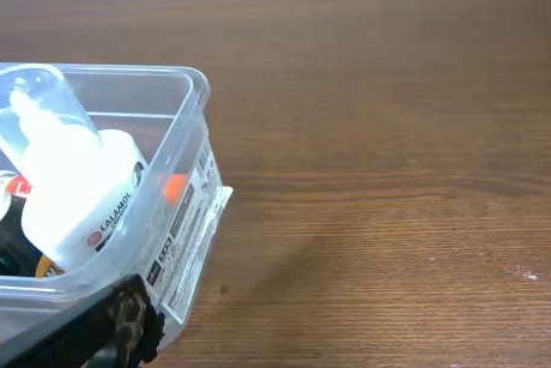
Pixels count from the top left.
Measured against the claw, the white bottle at x=74, y=185 lies left.
Ignoring sideways offset, the white bottle at x=74, y=185 is ahead of the fingertips along the gripper's pointing direction by 6.6 centimeters.
